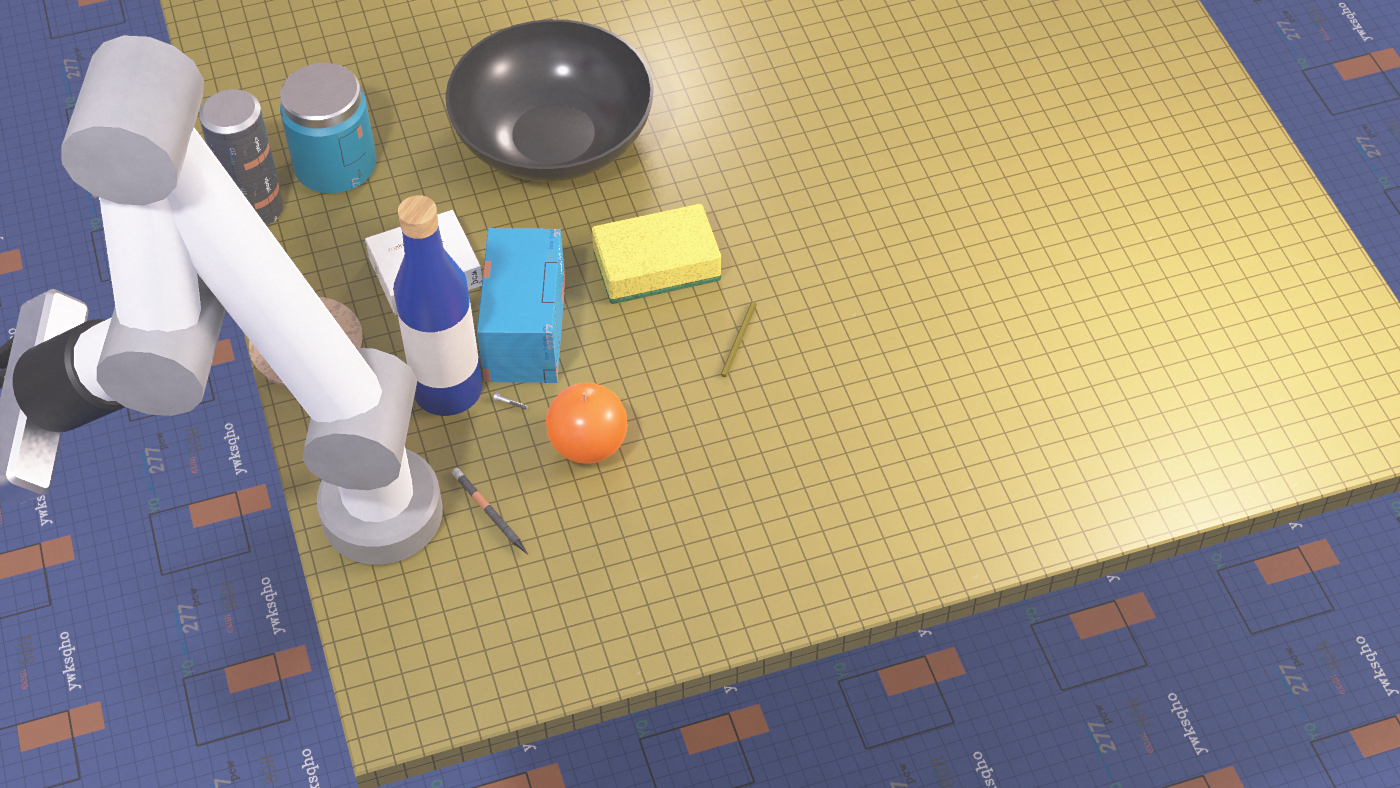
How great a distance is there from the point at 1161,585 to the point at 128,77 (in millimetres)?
1658

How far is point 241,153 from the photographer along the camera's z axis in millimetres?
1925

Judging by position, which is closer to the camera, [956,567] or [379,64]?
[956,567]

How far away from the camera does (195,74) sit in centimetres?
146.6

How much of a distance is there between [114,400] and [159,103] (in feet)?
0.94

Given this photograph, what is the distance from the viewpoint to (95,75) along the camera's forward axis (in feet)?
4.72

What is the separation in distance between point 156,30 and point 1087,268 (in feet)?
6.04

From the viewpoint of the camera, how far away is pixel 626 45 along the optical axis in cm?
206.4

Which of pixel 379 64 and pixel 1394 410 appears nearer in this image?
pixel 1394 410

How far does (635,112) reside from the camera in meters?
2.06

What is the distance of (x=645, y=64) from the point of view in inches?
80.60

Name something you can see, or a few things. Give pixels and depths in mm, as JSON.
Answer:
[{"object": "sponge", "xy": [656, 253], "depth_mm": 1942}]

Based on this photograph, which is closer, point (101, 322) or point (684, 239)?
point (101, 322)

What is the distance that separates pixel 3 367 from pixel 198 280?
27.5cm

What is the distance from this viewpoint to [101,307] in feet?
9.85

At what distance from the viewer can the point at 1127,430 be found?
6.114ft

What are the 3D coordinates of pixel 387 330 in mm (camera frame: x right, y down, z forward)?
(-275, -56, 1937)

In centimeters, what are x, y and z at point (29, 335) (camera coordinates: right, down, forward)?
(-51.5, -4.5, 169.2)
